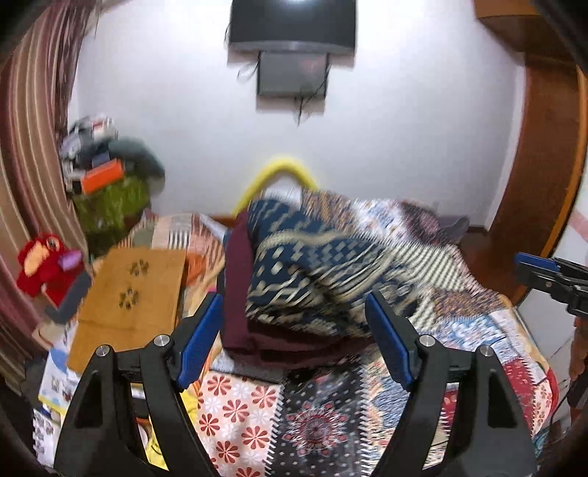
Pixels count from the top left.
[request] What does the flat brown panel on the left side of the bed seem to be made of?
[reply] It looks like it is made of cardboard.
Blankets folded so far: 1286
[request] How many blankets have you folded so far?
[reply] 1286 blankets
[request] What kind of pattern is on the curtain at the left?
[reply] The curtain has vertical stripes.
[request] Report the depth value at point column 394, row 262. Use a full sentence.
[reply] By my estimate, point column 394, row 262 is 33.1 cm from the camera.
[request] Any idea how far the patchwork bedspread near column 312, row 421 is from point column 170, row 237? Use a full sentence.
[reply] The distance from the patchwork bedspread near column 312, row 421 to point column 170, row 237 is 86.1 cm.
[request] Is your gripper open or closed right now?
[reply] It is open.
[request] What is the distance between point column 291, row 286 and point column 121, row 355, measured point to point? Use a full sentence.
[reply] The segment joining point column 291, row 286 and point column 121, row 355 has a length of 18.2 cm.
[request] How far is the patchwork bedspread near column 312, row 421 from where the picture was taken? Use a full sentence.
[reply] Looking through the camera, the patchwork bedspread near column 312, row 421 is about 27.3 cm away.
